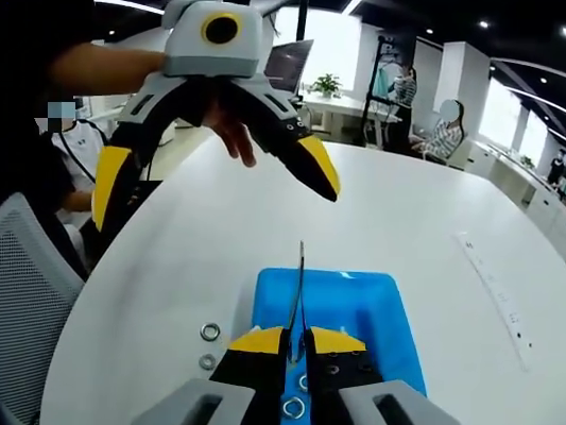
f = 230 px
farther from camera: pixel (195, 180) or pixel (308, 293)?
Answer: pixel (195, 180)
Checking: how far is pixel (154, 168) from my camera right now (meters)? Leave out the unit.
Answer: 2.269
What depth would a depth sensor at the camera report for pixel (225, 302) (meters)? Leave out the unit.
Answer: 0.210
distance from camera to pixel (140, 273) (meters)? Leave out the unit.
Answer: 0.226
